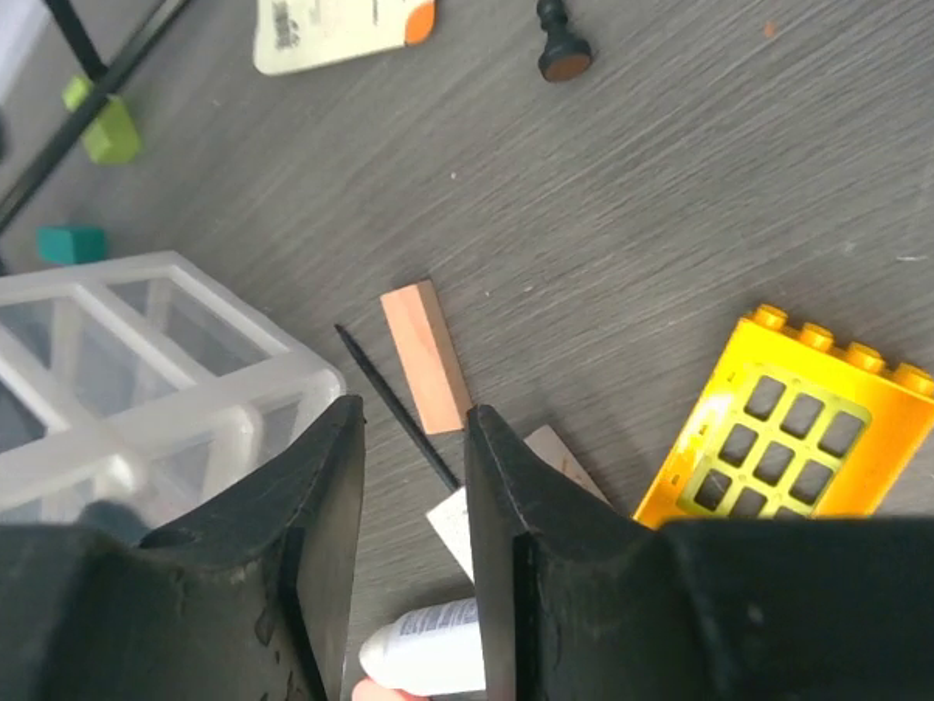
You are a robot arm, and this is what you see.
**Which side of the barcode tag at (348, 10), left or right as the camera sees it, would you poke so that it slides closer to the red-and-yellow block at (764, 461)?**
left

**If the arms must not cross, with one working from the image's left and the other from its right, which object goes to the right arm, the tan wooden block at (411, 309) or the red-and-yellow block at (764, 461)?**
the red-and-yellow block

